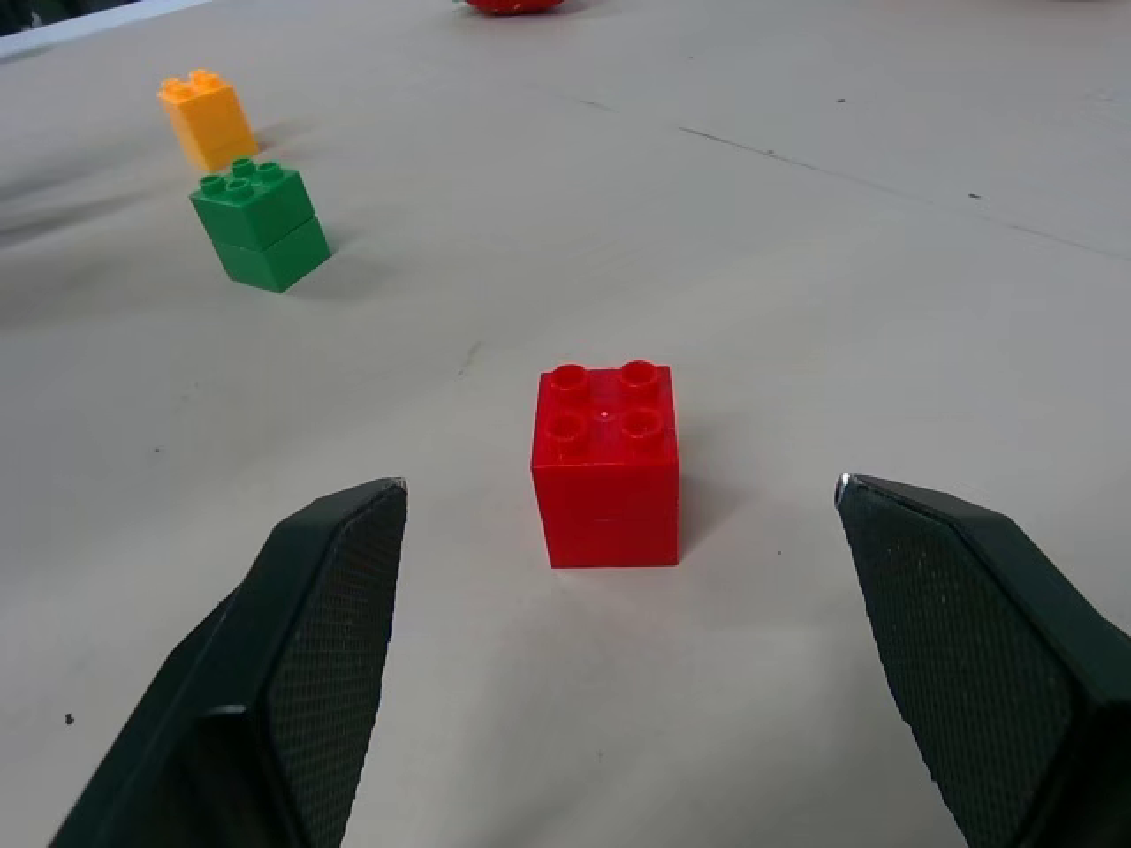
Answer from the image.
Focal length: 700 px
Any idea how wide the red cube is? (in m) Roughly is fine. 0.03
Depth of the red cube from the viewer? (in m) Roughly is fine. 0.14
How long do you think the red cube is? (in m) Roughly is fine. 0.04
